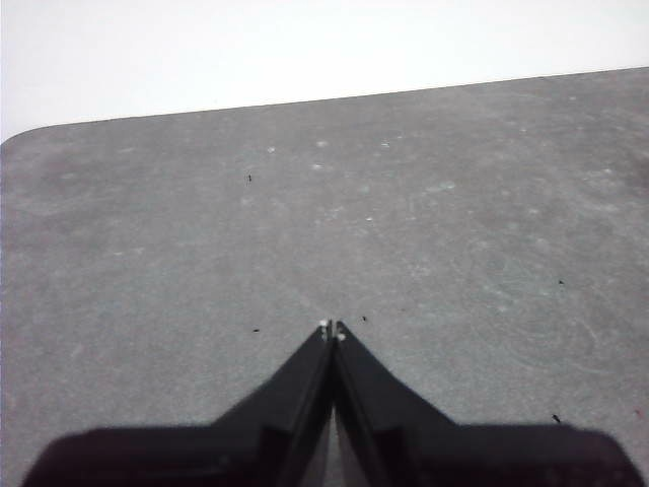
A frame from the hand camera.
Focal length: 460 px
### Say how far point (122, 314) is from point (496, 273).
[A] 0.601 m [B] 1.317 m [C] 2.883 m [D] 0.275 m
[D]

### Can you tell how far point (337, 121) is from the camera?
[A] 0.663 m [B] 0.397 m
[A]

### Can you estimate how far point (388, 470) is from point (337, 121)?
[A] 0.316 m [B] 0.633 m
[B]

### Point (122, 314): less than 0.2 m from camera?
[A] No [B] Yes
[A]

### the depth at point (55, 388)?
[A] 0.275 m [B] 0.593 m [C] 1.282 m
[A]

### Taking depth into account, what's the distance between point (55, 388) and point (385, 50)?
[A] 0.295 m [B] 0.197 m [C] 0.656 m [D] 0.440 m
[C]

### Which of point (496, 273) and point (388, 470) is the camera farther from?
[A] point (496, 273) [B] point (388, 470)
[A]

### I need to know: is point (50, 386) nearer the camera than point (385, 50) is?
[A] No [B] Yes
[B]

